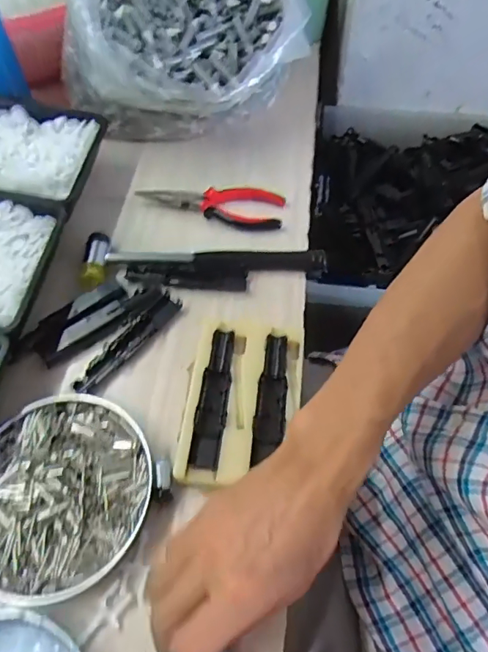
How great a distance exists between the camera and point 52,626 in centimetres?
30.3

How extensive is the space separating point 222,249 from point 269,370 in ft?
0.474

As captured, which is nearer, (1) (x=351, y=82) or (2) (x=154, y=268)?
(2) (x=154, y=268)

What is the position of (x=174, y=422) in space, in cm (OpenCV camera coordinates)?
(-5.8, 7.9, 39.9)

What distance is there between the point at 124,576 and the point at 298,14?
0.596 metres

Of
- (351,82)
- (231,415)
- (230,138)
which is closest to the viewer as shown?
(231,415)

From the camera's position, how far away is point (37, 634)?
302 millimetres

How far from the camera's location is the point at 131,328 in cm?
43.5

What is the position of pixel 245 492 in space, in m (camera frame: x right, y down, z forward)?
(0.001, 0.100, 0.292)

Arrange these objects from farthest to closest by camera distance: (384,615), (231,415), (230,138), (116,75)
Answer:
(230,138)
(116,75)
(384,615)
(231,415)

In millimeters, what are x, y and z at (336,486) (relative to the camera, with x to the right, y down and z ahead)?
(55, 95, 286)

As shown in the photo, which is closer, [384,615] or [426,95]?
[384,615]

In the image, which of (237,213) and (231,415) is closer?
(231,415)

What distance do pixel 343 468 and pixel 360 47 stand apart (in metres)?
0.620

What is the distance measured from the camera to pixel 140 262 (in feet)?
1.539

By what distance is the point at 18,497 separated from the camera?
0.345m

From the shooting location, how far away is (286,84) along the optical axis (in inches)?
24.46

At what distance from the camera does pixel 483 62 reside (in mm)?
659

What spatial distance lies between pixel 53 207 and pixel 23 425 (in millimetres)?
208

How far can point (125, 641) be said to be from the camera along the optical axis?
1.031ft

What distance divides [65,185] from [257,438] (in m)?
0.322

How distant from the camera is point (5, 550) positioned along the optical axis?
0.322 m

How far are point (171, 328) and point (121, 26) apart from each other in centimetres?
34.3
